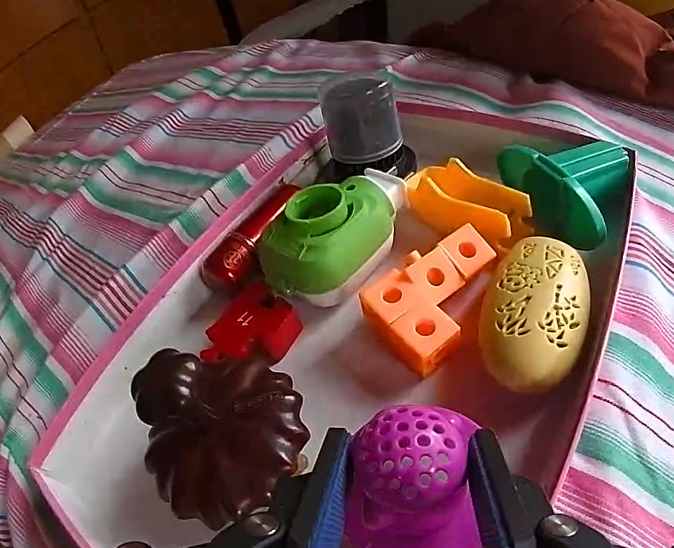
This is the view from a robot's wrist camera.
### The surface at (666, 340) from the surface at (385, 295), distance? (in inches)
5.1 inches

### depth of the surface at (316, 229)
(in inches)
7.4 inches

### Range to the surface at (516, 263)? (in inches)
6.6 inches

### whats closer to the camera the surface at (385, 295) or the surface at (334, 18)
the surface at (385, 295)

